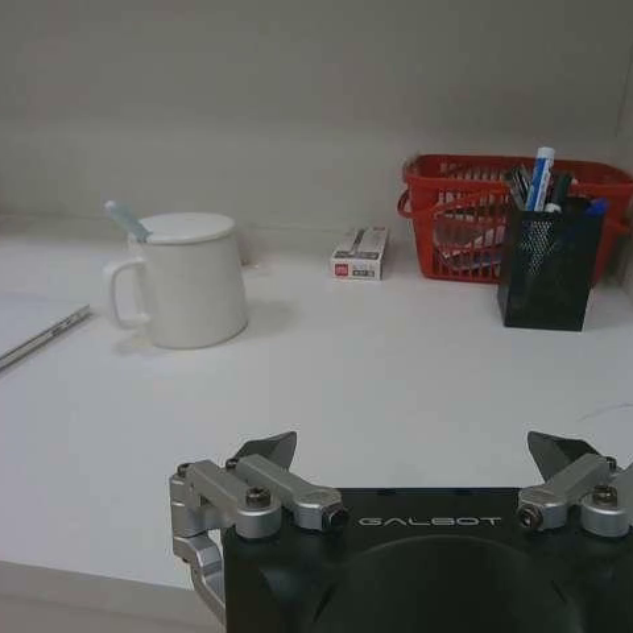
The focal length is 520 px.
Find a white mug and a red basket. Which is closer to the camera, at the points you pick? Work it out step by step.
White mug: pixel (190, 286), depth ≈ 41.5 cm
Red basket: pixel (454, 201), depth ≈ 53.0 cm
Compare the depths: 41.5 < 53.0
Answer: white mug
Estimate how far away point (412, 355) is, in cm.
43.5
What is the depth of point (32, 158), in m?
0.777
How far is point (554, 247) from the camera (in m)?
0.450
